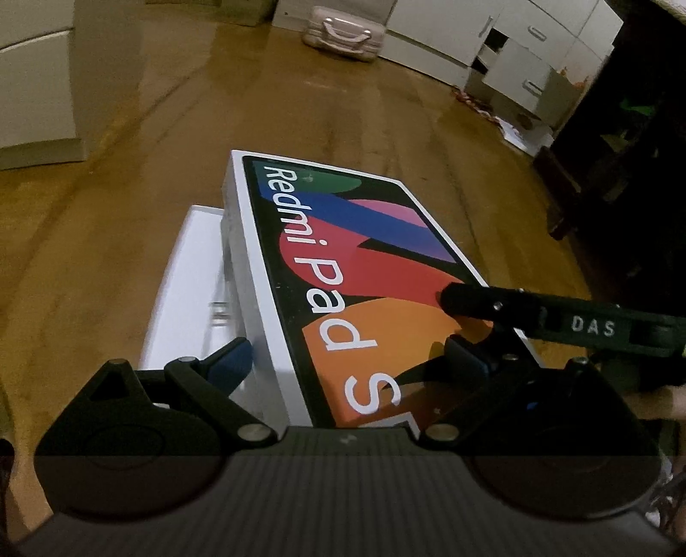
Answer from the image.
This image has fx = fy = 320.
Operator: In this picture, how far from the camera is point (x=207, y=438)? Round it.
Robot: 6 cm
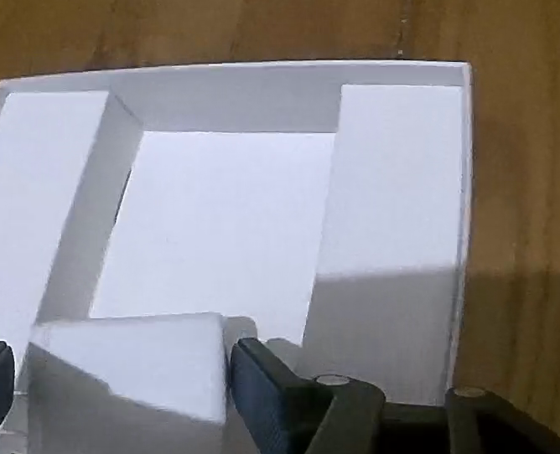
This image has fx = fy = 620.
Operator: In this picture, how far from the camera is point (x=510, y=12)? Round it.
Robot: 19 cm
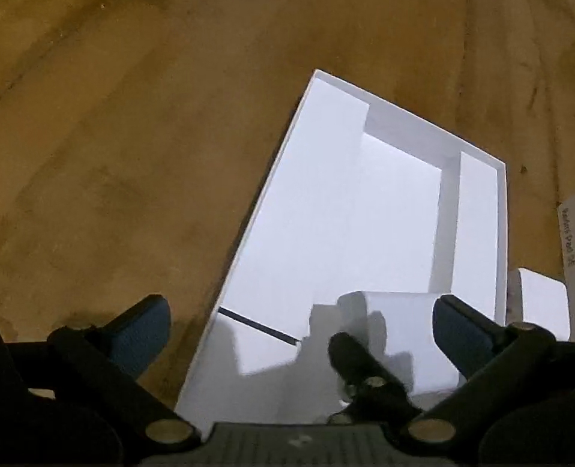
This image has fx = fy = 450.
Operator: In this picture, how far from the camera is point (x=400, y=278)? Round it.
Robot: 25 cm
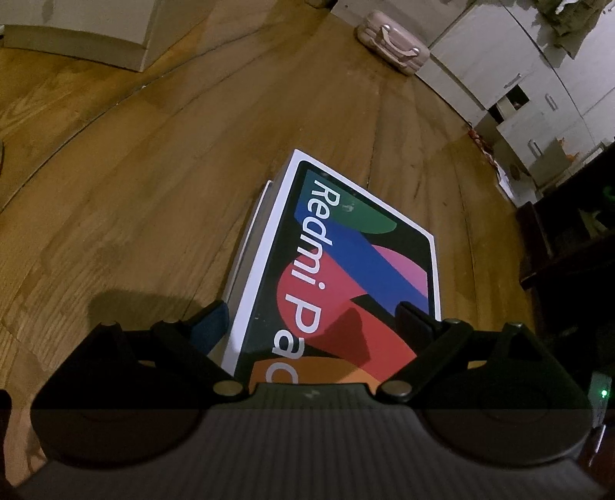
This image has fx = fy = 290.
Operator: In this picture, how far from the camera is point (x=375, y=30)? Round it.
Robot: 72 cm
